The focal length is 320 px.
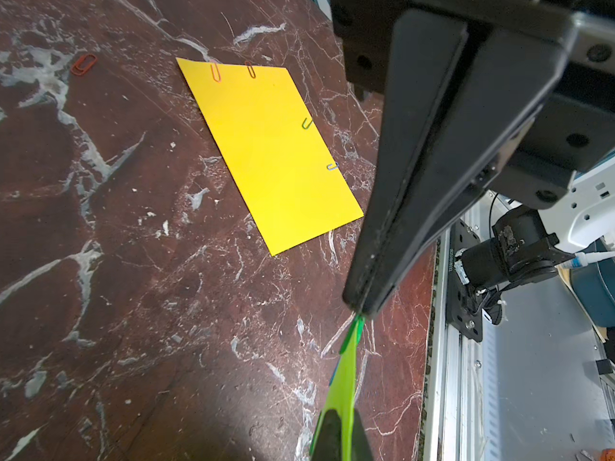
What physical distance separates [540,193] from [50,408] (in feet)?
0.89

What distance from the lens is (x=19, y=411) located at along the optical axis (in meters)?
0.19

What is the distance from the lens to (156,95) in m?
0.32

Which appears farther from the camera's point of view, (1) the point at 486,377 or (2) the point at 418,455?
(1) the point at 486,377

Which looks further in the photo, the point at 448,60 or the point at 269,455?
the point at 269,455

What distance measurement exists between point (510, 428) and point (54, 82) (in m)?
0.60

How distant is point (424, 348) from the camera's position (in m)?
0.38

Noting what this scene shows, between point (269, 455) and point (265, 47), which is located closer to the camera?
point (269, 455)

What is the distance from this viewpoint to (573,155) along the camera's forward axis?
0.10 m

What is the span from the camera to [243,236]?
307 millimetres

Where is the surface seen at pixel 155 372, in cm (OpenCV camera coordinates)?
(-10.1, 9.0, 22.7)

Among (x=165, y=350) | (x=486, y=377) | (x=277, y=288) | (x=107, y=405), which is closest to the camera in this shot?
(x=107, y=405)

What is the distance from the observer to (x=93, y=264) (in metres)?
0.23

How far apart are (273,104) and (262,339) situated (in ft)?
0.87

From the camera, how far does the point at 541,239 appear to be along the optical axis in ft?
1.19

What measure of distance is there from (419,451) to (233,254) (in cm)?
26.5

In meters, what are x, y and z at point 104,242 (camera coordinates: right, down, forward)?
(-0.142, 0.008, 0.244)

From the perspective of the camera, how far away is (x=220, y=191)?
31.3cm

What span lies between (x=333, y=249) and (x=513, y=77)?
291 mm

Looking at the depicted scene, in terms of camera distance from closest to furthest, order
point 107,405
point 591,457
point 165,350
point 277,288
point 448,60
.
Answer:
point 448,60, point 107,405, point 165,350, point 277,288, point 591,457

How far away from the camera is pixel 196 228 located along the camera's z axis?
0.29 metres

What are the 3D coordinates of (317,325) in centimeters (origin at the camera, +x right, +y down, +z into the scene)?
(1.1, 8.6, 31.1)

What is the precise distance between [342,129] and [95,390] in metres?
0.39
